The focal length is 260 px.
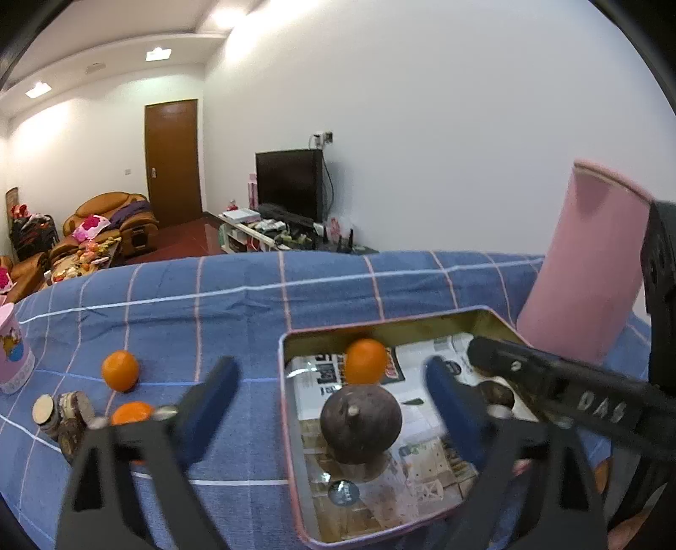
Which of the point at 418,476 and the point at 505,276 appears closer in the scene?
the point at 418,476

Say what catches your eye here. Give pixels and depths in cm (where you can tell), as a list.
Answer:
- orange [366,361]: 18.6 cm
- blue checked tablecloth [211,305]: 23.4 cm
- dark purple-brown round fruit [360,423]: 12.8 cm
- metal tin [292,423]

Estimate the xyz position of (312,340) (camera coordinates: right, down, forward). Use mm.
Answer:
(-14, 41, 203)

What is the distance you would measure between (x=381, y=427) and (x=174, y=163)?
4.50 metres

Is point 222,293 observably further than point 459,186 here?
No

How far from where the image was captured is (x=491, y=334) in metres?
0.22

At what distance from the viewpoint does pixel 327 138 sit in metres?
1.42

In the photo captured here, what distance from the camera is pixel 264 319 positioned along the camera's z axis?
23.7 cm

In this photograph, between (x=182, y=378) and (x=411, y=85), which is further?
(x=411, y=85)

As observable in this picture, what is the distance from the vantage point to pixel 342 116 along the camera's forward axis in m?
1.28

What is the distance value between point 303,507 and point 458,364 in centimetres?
18.4

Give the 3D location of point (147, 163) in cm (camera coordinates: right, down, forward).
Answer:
(-281.7, -193.8, 290.2)

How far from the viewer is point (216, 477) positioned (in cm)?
12.3

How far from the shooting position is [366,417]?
0.422ft

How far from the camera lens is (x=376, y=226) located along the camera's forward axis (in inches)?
53.66

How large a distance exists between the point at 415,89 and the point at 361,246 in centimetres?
92.6

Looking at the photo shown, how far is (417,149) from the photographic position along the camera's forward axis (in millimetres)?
1022

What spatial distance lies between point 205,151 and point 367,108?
3.33m
